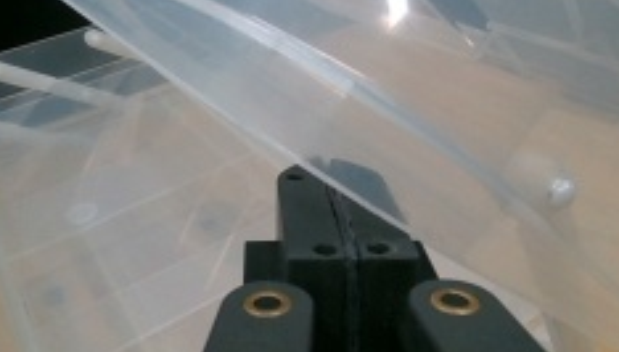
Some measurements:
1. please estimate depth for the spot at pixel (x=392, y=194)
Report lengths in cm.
Roughly 10.0 centimetres
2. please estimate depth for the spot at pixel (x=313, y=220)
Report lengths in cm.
Roughly 9.5 centimetres
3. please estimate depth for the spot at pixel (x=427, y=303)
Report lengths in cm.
Roughly 7.4 centimetres
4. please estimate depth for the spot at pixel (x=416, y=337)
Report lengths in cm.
Roughly 7.2 centimetres
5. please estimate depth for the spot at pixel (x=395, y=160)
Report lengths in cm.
Roughly 10.2 centimetres
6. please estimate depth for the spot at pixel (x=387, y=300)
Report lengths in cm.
Roughly 8.4 centimetres
